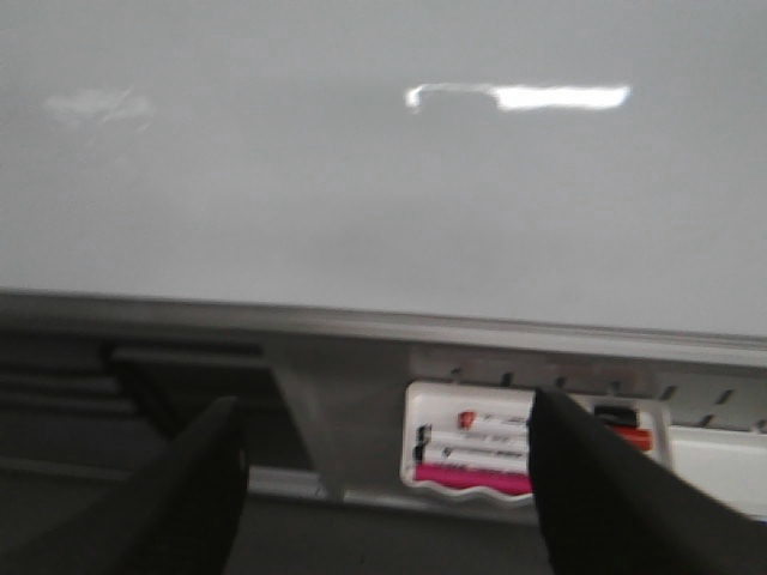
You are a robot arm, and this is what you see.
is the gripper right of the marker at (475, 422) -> No.
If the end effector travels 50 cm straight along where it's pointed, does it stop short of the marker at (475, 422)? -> No.
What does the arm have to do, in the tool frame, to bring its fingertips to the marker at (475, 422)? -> Right by 7.2 cm, down by 20.0 cm, forward by 29.3 cm.
